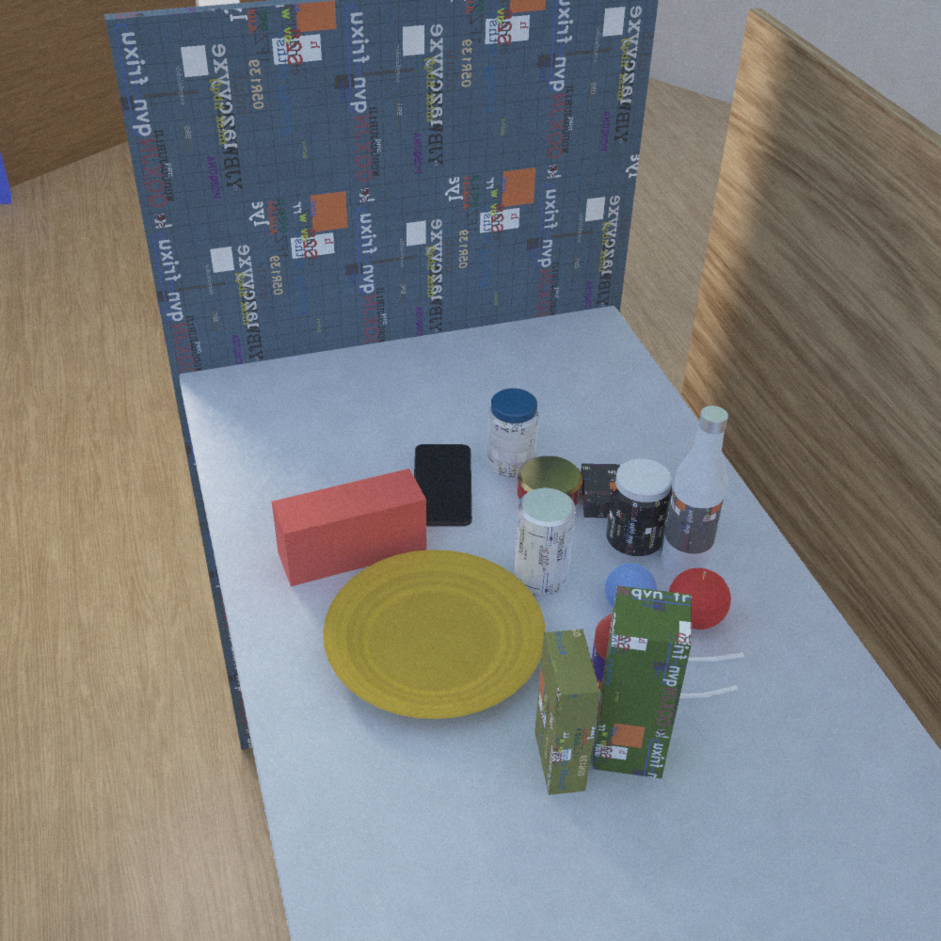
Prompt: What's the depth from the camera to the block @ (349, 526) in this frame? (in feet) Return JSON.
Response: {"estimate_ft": 4.5}

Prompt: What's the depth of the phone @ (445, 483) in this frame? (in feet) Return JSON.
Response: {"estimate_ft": 5.0}

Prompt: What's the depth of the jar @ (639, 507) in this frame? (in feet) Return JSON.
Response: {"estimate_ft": 4.5}

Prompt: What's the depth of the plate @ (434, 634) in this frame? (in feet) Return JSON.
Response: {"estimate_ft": 4.4}

